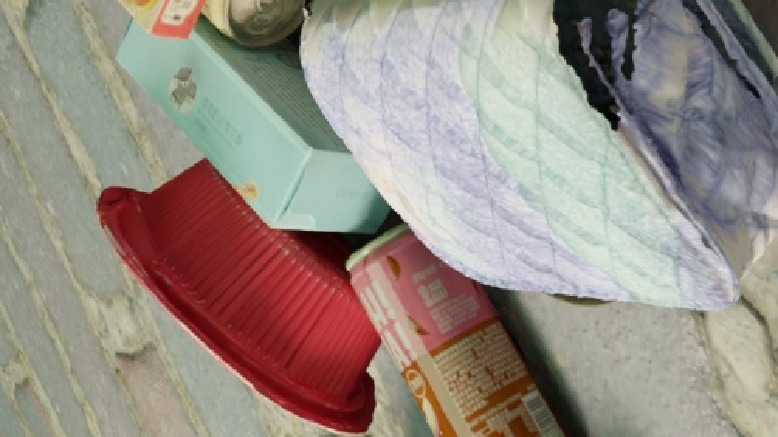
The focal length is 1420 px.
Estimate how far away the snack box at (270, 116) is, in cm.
76.5
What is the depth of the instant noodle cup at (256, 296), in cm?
77.7
